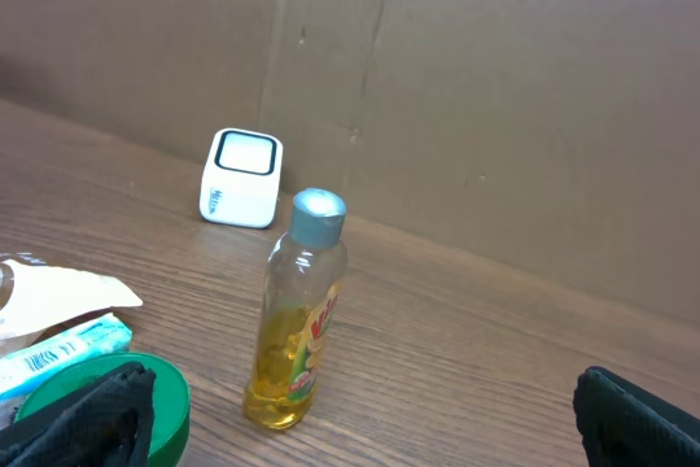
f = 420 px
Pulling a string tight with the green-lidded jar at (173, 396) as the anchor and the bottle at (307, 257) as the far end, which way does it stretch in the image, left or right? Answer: Right.
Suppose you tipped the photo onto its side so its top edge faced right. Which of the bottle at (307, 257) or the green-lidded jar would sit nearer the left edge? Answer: The green-lidded jar.
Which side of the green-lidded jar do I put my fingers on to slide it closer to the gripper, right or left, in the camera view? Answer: Left.
